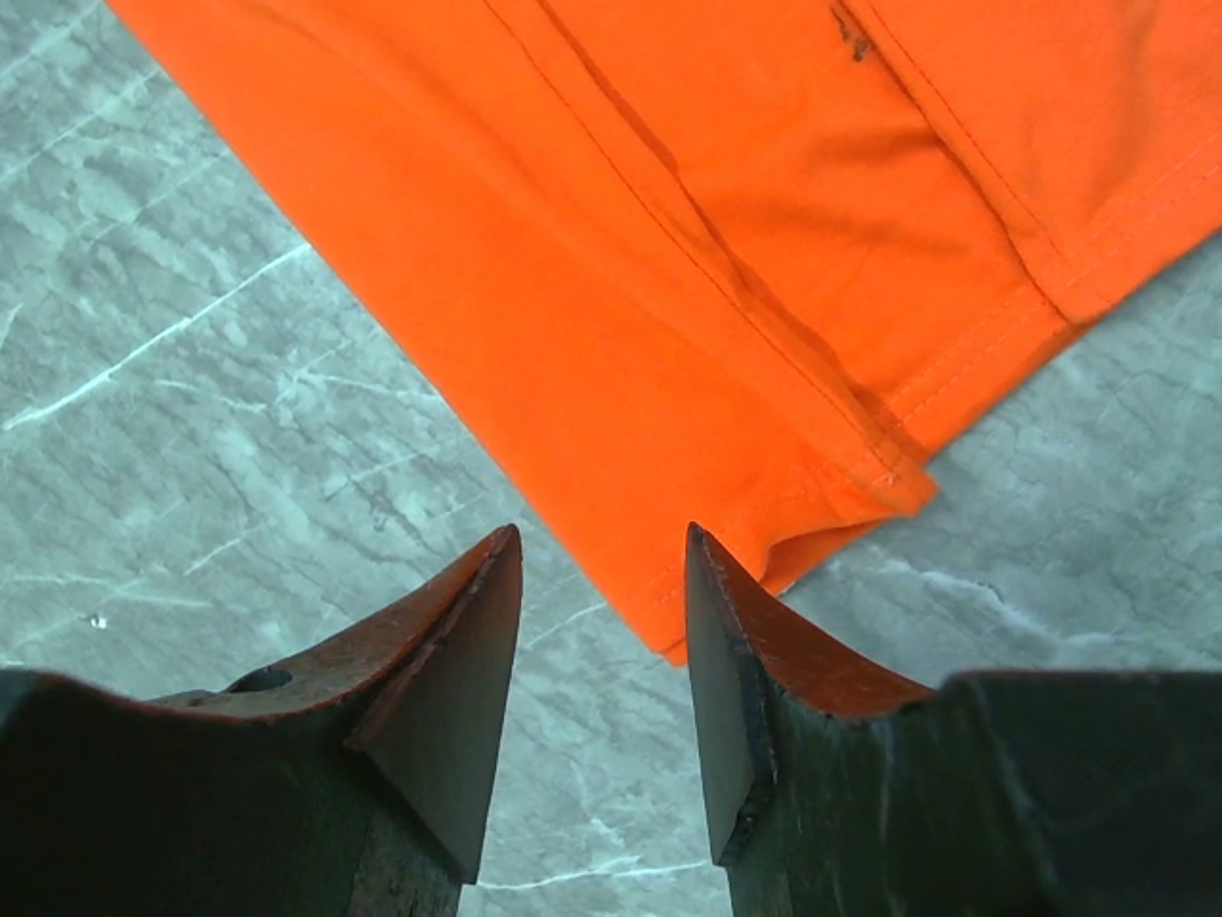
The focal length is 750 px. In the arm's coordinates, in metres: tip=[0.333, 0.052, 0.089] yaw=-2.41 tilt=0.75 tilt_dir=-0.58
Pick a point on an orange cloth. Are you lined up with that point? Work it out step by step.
Orange cloth: at (715, 256)
Spot straight below the gripper: (666, 484)
Offset right in the picture ≈ 0.014 m
Offset up in the picture ≈ 0.062 m
Picture right, in the arm's axes = (cos(yaw), sin(yaw)) = (cos(-2.41), sin(-2.41)) = (-0.744, -0.668)
Picture up, in the arm's axes = (-sin(yaw), cos(yaw)) = (0.668, -0.744)
Move = offset right × picture right + offset up × picture up = 0.014 × (-0.744, -0.668) + 0.062 × (0.668, -0.744) = (0.031, -0.055) m
New position = tip + move = (0.333, 0.052) + (0.031, -0.055) = (0.364, -0.003) m
Length of the move = √(0.031² + (-0.055)²) = 0.063 m
Lined up (within 0.02 m)? 0.063 ≥ 0.02, so no
